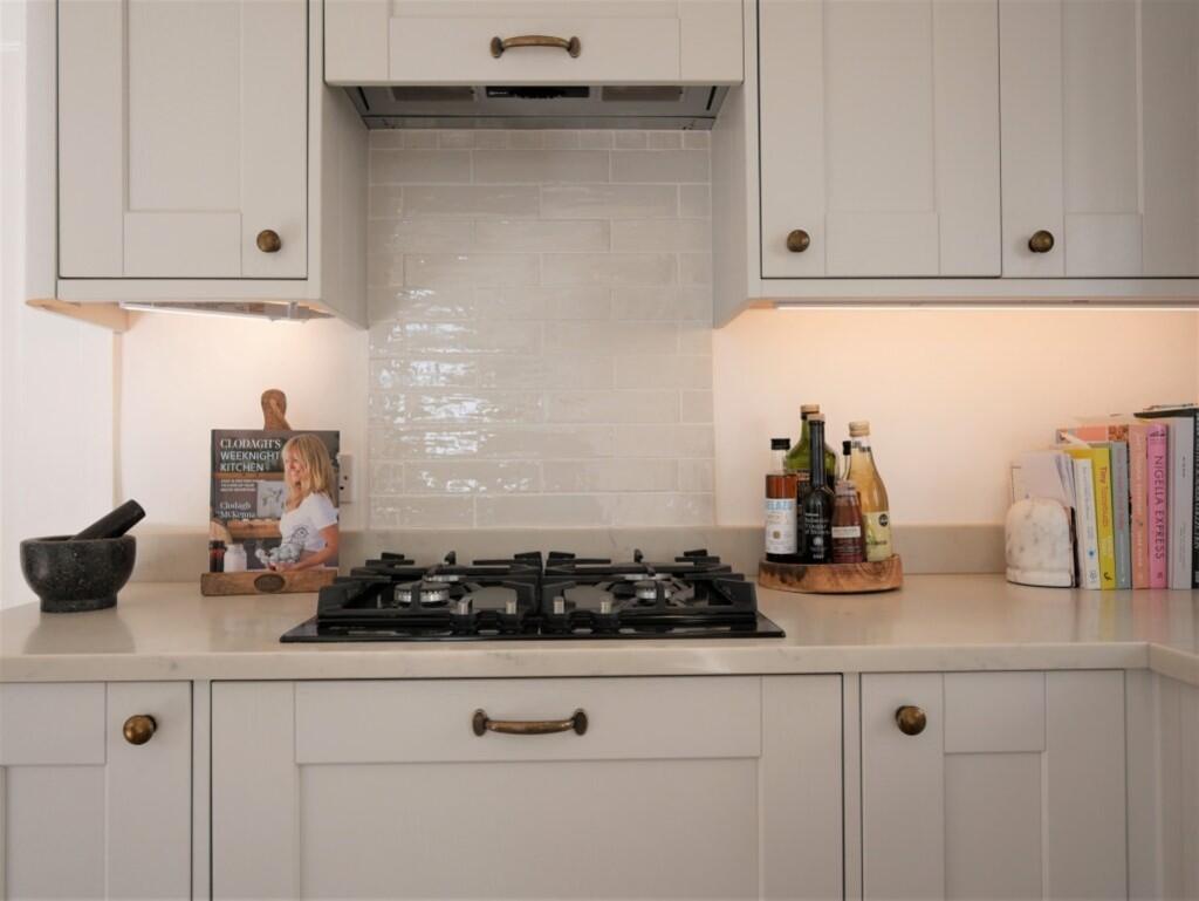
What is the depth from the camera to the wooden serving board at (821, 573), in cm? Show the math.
Edge pixels: (757, 580), (903, 572)
Physical size across the line of sight ≈ 24.4 cm
Size in pixels = √((903 − 757)² + (580 − 572)²) = 146 px
Focal length ≈ 900 px
Distance = focal length × physical size / size in pixels = 900 × 24.4 / 146 = 150.4 cm
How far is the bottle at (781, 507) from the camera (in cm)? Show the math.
Edge pixels: (781, 438), (781, 562)
Physical size across the line of sight ≈ 20.1 cm
Size in pixels = 562 − 438 = 124 px
Distance = focal length × physical size / size in pixels = 900 × 20.1 / 124 = 145.9 cm
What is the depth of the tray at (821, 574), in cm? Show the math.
Edge pixels: (757, 579), (902, 573)
Physical size across the line of sight ≈ 24.3 cm
Size in pixels = √((902 − 757)² + (579 − 573)²) = 145 px
Distance = focal length × physical size / size in pixels = 900 × 24.3 / 145 = 150.8 cm
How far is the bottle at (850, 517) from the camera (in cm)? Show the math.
Edge pixels: (845, 479), (848, 564)
Physical size across the line of sight ≈ 13.5 cm
Size in pixels = √((848 − 845)² + (564 − 479)²) = 85 px
Distance = focal length × physical size / size in pixels = 900 × 13.5 / 85 = 142.9 cm
